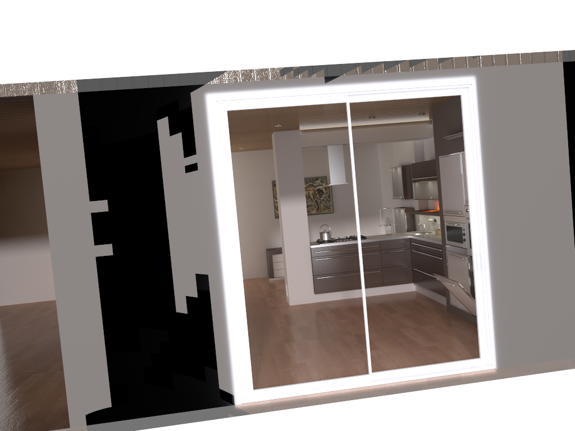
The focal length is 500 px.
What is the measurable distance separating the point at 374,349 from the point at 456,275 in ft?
5.50

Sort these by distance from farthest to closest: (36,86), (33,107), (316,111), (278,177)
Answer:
(278,177) → (316,111) → (33,107) → (36,86)

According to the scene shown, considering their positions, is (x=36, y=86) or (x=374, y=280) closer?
(x=36, y=86)

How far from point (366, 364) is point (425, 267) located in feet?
9.26

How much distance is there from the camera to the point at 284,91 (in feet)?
13.7

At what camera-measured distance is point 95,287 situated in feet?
13.3

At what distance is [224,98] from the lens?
162 inches

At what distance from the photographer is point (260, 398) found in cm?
425

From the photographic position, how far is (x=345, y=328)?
624 centimetres

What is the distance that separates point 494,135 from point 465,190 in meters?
1.49

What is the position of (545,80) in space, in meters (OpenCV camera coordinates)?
(2.31, -1.21, 4.46)

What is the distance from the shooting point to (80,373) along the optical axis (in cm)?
406

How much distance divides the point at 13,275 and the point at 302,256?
20.4ft

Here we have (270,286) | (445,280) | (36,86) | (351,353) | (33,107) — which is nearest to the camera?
(36,86)

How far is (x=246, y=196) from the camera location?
415 inches

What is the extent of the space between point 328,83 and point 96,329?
2.80 meters

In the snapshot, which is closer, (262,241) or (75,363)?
(75,363)

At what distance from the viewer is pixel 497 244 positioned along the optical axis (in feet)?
14.6

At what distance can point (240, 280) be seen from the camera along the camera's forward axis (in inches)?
165

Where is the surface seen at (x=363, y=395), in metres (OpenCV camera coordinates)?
(0.67, 1.57, 4.35)

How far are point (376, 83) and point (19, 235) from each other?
855 cm

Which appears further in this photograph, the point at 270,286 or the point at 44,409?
the point at 270,286

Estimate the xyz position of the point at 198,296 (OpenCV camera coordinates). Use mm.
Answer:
(-742, 676, 4150)
